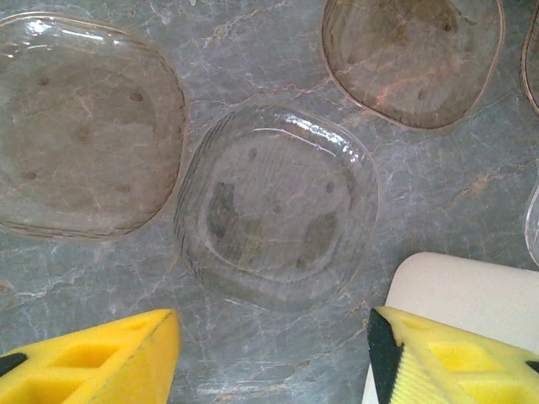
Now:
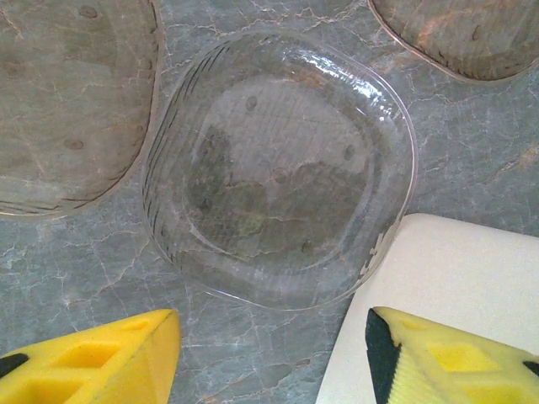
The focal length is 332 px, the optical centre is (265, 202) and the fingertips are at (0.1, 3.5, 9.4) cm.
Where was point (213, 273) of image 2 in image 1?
[226, 285]
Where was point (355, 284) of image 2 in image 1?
[342, 293]
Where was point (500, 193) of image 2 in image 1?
[459, 215]
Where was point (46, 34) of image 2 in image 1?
[107, 113]
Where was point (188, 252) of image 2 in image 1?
[207, 268]
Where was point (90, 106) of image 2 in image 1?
[136, 160]
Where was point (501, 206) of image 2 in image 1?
[461, 226]
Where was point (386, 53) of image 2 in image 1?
[353, 112]
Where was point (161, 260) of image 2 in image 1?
[186, 275]
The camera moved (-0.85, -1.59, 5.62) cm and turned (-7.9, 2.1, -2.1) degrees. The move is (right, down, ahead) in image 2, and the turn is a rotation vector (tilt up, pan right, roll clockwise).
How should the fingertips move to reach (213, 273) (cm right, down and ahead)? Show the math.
In image 1: (226, 285)
Lens distortion: small
Corrected for the turn = (226, 285) rotated by (7.9, -2.1, 2.1) degrees = (213, 236)
Disparity in y = 236 - 273 = -37 px
Pixels from centre = 236 - 202 = 34 px
Depth = (focal length · move down - pixels from centre · move ahead) / disparity = (332 · (-1.59) - 34 · 5.62) / (-37) = (-527.88 - 191.08) / (-37) = -718.96 / (-37) = 19.4 cm
Right of the camera = (x - centre x) · depth / focal length = (213 - 265) · 19.4 / 332 = -3.0 cm
Down from the camera = (y - centre y) · depth / focal length = (273 - 202) · 19.4 / 332 = 4.1 cm
Offset = (right, down, depth) - fingertips = (-3.0, 4.1, 19.4) - (0.1, 3.5, 9.4) = (-3.1, 0.6, 10.0) cm
Between the fingers? no
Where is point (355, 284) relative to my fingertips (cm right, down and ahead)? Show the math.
In image 1: (342, 293)
Lens distortion: small
Corrected for the turn = (342, 293) rotated by (7.9, -2.1, 2.1) degrees = (325, 247)
Disparity in y = 247 - 284 = -37 px
Pixels from centre = 247 - 202 = 45 px
Depth = (focal length · move down - pixels from centre · move ahead) / disparity = (332 · (-1.59) - 45 · 5.62) / (-37) = (-527.88 - 252.9) / (-37) = -780.78 / (-37) = 21.1 cm
Right of the camera = (x - centre x) · depth / focal length = (355 - 265) · 21.1 / 332 = 5.7 cm
Down from the camera = (y - centre y) · depth / focal length = (284 - 202) · 21.1 / 332 = 5.2 cm
Offset = (right, down, depth) - fingertips = (5.7, 5.2, 21.1) - (0.1, 3.5, 9.4) = (5.6, 1.7, 11.7) cm
Between the fingers? no
